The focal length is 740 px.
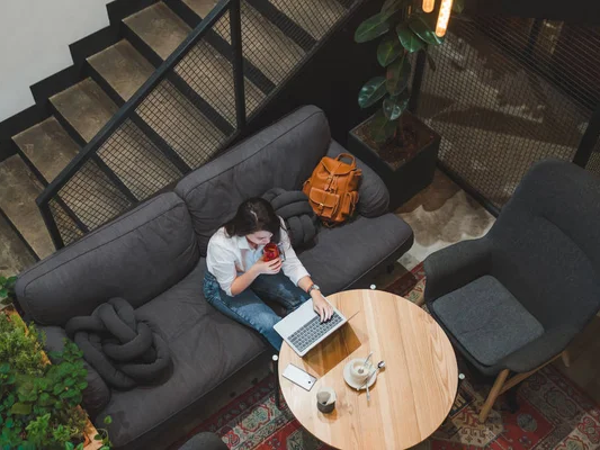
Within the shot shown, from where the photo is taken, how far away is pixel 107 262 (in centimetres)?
384

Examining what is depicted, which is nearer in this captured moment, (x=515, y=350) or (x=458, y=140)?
(x=515, y=350)

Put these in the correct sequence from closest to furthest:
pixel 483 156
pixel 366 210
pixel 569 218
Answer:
pixel 569 218
pixel 366 210
pixel 483 156

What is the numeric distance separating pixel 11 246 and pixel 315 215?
2.11 m

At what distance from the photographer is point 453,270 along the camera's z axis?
3.94 meters

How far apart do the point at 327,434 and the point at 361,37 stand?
7.04ft

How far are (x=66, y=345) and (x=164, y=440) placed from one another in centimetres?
91

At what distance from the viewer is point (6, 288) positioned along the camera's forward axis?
3671mm

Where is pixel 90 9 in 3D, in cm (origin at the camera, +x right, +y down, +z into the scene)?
(-143, -147, 500)

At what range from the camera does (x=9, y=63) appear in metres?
4.83

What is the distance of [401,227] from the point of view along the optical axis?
436 centimetres

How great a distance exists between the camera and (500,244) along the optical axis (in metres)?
4.03

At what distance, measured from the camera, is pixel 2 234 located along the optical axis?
4.96 m

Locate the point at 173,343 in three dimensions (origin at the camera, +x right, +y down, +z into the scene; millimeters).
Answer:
(-671, 632, 3913)

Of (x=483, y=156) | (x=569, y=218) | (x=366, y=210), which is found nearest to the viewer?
(x=569, y=218)

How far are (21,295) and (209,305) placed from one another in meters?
0.99

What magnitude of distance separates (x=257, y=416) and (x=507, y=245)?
166 cm

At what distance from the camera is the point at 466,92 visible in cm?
545

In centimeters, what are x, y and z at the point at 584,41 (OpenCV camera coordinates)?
(191, -123, 496)

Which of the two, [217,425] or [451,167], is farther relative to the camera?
[451,167]

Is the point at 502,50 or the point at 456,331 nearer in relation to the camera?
the point at 456,331

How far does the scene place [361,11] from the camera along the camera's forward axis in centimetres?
438

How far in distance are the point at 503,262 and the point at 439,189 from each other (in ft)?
3.91
